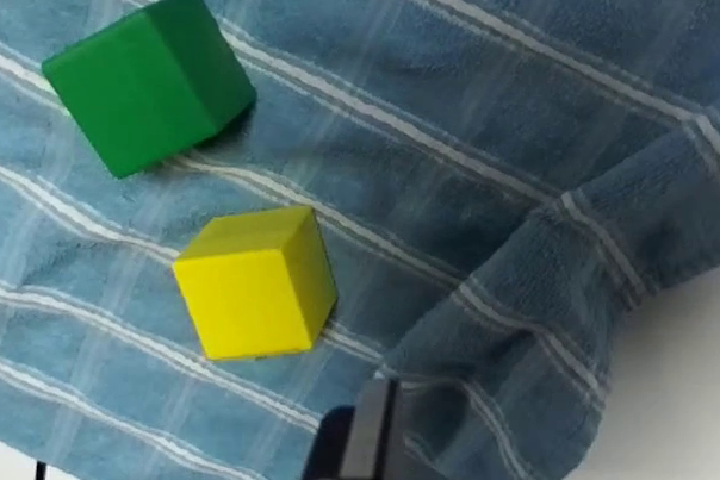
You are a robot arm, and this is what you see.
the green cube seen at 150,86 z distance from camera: 11.9 in
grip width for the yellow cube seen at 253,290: 2.6 in
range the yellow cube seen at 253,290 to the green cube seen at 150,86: 3.5 in
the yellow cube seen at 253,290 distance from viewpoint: 13.5 in
